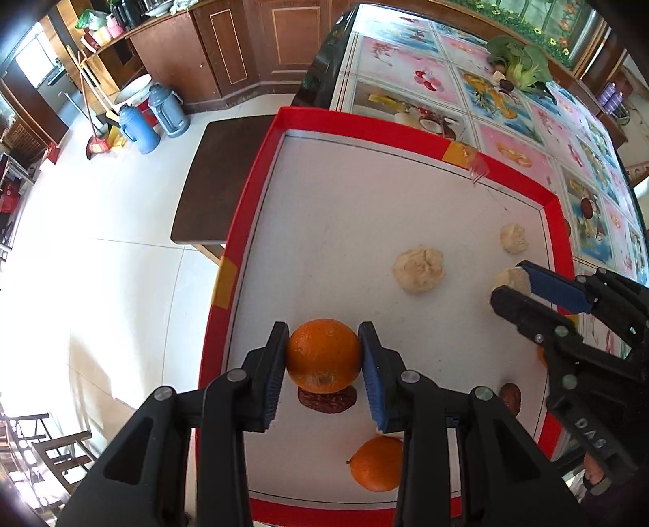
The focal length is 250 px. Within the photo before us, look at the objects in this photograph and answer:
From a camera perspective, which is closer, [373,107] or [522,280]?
[522,280]

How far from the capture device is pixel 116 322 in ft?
2.719

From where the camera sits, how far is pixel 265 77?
41.00 inches

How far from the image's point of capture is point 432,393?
0.215 ft

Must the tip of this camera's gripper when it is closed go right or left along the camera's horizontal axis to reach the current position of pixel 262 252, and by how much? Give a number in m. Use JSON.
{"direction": "left", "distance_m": 0.034}

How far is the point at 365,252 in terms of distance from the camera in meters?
0.143

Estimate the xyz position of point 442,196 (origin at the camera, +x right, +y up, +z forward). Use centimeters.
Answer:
(8.6, 5.1, 15.8)

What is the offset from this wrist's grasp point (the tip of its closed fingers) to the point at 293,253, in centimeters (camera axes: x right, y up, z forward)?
(-1.6, 4.2, 1.0)

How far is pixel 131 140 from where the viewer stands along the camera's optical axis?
93.6 cm

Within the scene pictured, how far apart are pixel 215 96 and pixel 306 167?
1.341 metres

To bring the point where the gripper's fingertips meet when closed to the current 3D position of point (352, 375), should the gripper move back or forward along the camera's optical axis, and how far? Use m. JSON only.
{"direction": "back", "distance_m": 0.031}

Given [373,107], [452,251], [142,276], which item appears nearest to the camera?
[452,251]

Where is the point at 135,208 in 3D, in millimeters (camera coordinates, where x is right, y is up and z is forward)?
(-944, 297, 978)

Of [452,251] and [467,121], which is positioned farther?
[467,121]

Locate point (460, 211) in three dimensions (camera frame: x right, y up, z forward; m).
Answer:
(0.099, 0.040, 0.156)

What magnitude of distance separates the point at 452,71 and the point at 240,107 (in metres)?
1.263

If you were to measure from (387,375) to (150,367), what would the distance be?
1076mm

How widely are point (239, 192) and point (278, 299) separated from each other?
0.390 m

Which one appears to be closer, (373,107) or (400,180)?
(400,180)

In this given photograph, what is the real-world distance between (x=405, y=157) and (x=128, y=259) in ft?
3.994

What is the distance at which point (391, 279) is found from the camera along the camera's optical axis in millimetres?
140

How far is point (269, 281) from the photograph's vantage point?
136mm

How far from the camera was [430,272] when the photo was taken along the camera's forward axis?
12.6cm

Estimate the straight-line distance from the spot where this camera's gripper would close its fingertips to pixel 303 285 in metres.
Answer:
0.027

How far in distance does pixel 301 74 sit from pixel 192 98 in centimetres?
61.7

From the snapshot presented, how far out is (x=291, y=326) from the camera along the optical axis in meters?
0.130

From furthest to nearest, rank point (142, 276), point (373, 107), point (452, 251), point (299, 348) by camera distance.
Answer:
point (142, 276) → point (373, 107) → point (452, 251) → point (299, 348)
